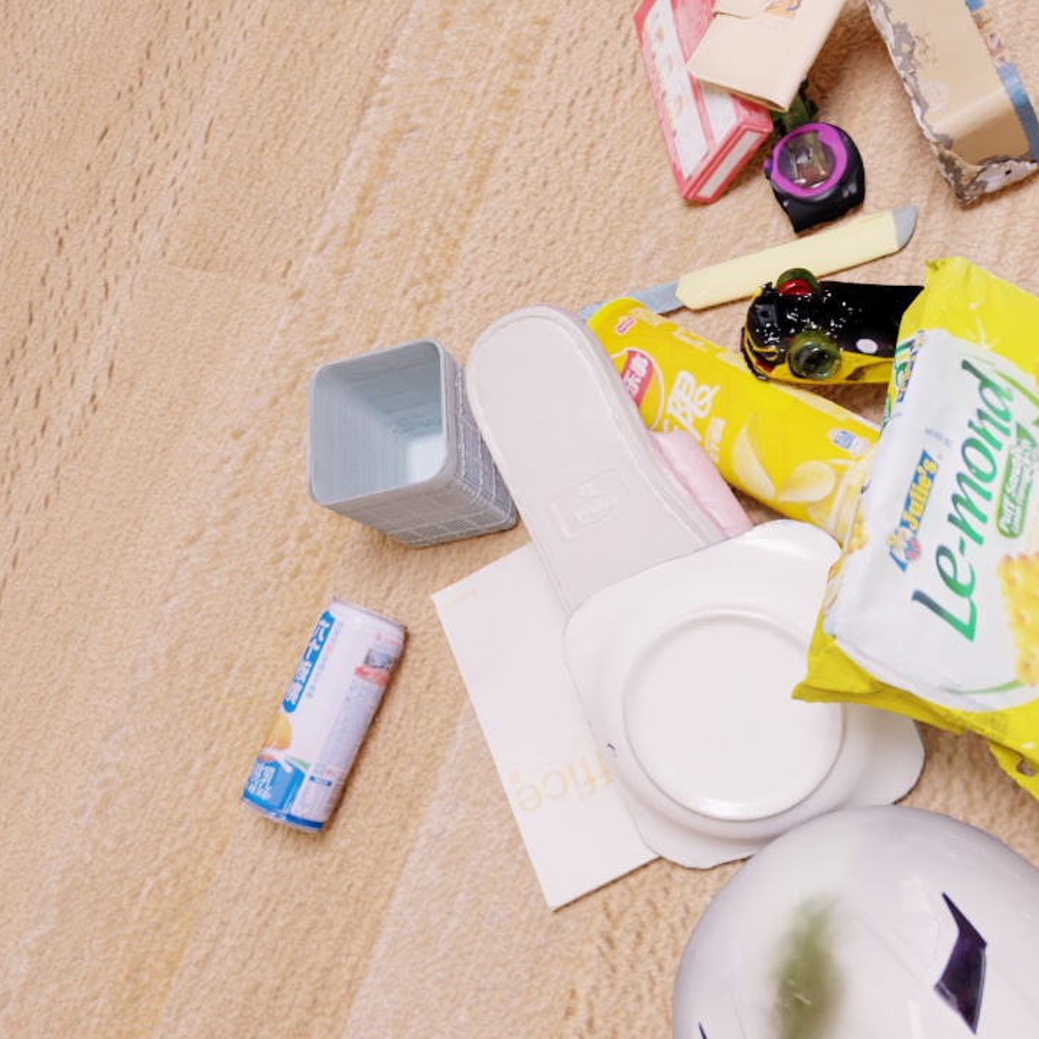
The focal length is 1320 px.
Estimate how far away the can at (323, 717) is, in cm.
79.9
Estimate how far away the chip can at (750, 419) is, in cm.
74.7
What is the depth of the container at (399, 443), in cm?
79.4
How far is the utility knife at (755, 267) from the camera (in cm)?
80.6
